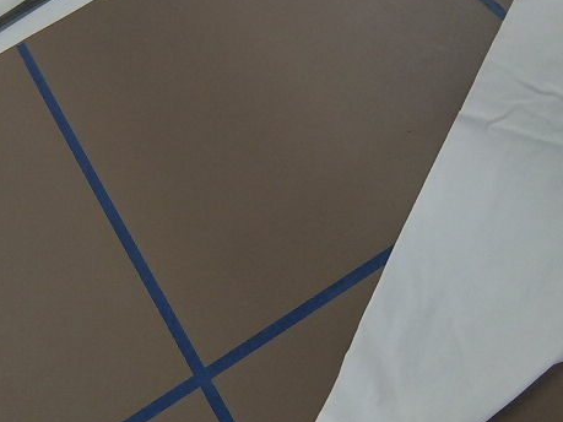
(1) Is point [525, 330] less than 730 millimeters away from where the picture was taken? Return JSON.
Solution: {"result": true}
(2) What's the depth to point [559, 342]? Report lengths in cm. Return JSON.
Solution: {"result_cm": 42.8}
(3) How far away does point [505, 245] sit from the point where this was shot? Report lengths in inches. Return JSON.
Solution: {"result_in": 18.0}
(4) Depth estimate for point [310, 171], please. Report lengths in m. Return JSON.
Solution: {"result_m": 0.500}
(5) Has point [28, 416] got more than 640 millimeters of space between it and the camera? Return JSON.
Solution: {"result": false}
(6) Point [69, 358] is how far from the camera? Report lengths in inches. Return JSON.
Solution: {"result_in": 18.0}
